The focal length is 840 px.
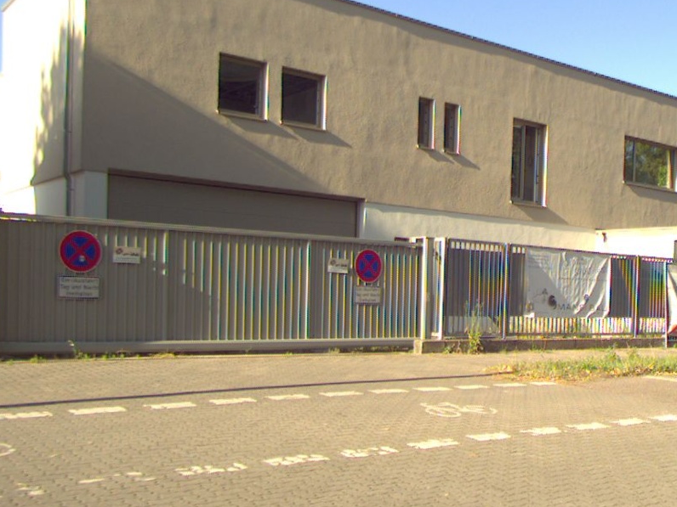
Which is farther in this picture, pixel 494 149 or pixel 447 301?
pixel 494 149

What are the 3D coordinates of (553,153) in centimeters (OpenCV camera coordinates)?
(625, -282, 2413)

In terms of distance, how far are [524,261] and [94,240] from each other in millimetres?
8269

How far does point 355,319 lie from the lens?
601 inches

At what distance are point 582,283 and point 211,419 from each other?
1163 cm

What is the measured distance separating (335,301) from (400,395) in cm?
535

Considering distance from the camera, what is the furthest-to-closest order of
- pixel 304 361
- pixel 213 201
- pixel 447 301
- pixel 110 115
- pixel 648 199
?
pixel 648 199 → pixel 213 201 → pixel 110 115 → pixel 447 301 → pixel 304 361

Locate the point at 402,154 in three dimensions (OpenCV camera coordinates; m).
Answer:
(1.64, -2.36, 21.28)

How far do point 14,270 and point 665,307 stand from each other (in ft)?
46.3

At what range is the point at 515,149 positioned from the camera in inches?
1010

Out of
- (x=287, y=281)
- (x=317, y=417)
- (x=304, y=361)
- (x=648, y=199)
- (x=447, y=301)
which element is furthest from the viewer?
(x=648, y=199)

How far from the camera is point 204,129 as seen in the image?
18573 millimetres

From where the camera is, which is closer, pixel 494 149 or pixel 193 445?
pixel 193 445

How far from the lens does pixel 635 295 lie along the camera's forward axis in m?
18.8

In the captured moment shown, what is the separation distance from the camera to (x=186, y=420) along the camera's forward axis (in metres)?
7.96

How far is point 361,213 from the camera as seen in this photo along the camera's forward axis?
20.9 meters

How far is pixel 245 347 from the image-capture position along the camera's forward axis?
46.6ft

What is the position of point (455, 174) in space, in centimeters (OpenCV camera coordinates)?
(311, -200, 2217)

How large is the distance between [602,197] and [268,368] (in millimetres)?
16491

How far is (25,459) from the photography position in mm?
6406

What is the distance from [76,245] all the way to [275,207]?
7.37 meters

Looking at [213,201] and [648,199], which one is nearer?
[213,201]

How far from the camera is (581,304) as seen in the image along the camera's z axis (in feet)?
58.2
